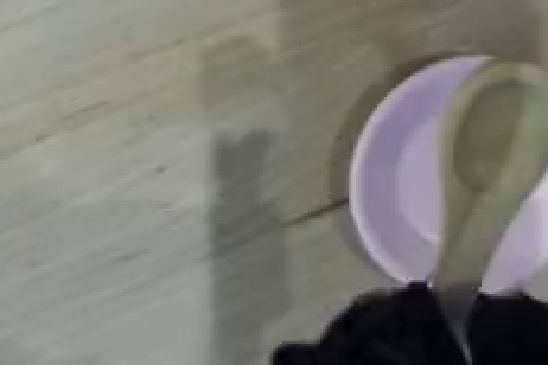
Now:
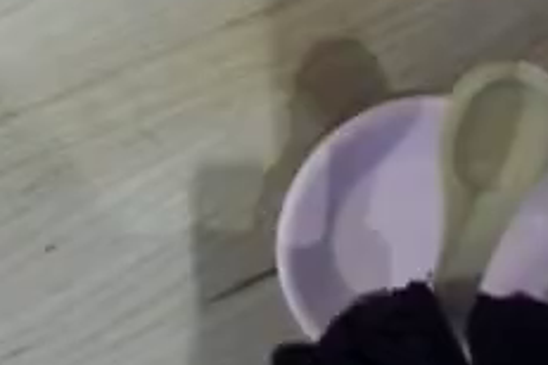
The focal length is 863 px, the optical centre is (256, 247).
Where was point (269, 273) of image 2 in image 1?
[344, 203]
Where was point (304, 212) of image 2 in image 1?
[374, 149]
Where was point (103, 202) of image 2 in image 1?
[206, 133]
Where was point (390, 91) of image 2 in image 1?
[449, 53]
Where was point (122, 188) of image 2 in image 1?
[223, 122]
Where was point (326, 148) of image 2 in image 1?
[395, 95]
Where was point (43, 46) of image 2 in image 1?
out of view
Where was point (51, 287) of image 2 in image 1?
[157, 204]
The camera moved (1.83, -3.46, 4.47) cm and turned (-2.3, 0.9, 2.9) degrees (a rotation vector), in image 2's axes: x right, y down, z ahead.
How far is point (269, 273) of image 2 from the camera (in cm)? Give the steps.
Match in image 1: (344, 203)
Lens distortion: small
With the camera's turn undone = (344, 203) rotated by (2.3, -0.9, -2.9) degrees = (327, 164)
Disparity in y = 164 − 273 = -109 px
Pixels from centre = 164 − 247 = -83 px
Depth = (focal length × move down − pixels from centre × move ahead) ÷ disparity = (863 × (-3.46) − (-83) × 4.47) ÷ (-109) = (-2985.98 − (-371.01)) ÷ (-109) = -2614.97 ÷ (-109) = 24.0 cm
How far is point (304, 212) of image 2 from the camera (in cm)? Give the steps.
Match in image 1: (374, 149)
Lens distortion: small
With the camera's turn undone = (374, 149) rotated by (2.3, -0.9, -2.9) degrees = (355, 108)
Disparity in y = 108 − 212 = -104 px
Pixels from centre = 108 − 247 = -139 px
Depth = (focal length × move down − pixels from centre × move ahead) ÷ disparity = (863 × (-3.46) − (-139) × 4.47) ÷ (-104) = (-2985.98 − (-621.33)) ÷ (-104) = -2364.65 ÷ (-104) = 22.7 cm
